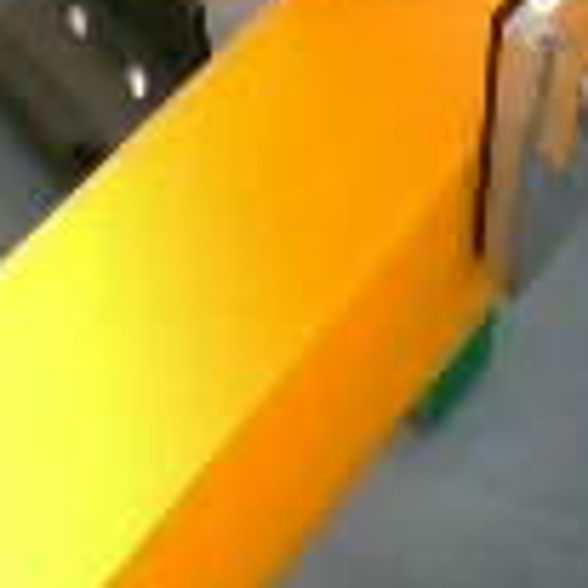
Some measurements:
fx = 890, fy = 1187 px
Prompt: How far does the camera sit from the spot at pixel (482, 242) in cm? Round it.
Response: Approximately 14 cm.

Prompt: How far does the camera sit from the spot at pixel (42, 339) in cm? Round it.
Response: Approximately 12 cm.

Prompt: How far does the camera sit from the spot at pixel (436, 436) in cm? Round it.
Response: Approximately 39 cm.

